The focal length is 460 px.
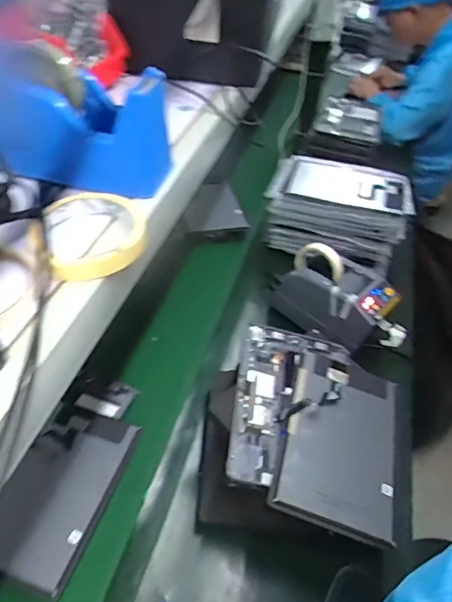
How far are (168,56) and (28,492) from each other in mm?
623

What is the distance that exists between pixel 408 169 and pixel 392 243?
0.831m

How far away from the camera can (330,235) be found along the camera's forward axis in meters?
1.011

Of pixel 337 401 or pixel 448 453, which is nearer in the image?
pixel 337 401

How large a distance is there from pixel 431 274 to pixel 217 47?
89.7 centimetres

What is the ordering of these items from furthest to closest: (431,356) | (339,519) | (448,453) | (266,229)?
1. (448,453)
2. (431,356)
3. (266,229)
4. (339,519)

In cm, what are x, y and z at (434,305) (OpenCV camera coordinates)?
(58.0, 1.2, 128.3)

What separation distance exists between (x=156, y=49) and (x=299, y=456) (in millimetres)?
555

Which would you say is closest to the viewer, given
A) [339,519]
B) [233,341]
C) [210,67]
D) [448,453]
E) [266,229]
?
[339,519]

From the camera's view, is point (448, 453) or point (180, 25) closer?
point (180, 25)

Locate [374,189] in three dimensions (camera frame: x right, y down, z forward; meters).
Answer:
(0.328, -0.246, 1.018)

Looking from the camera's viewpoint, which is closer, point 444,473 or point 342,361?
point 342,361

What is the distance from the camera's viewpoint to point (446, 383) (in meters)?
1.446

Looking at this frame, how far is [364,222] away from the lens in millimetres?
957

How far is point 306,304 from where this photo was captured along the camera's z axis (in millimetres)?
871

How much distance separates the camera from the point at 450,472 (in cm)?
156.8

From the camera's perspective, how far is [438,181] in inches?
69.60

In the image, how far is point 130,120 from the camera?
15.24 inches

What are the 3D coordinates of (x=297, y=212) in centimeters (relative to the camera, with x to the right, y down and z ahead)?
(15.6, -19.3, 100.7)

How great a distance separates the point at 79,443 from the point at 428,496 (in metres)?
1.329

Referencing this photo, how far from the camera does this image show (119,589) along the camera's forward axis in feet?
1.938

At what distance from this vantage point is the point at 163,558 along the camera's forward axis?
2.186 feet

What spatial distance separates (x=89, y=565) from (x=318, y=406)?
1.329 feet
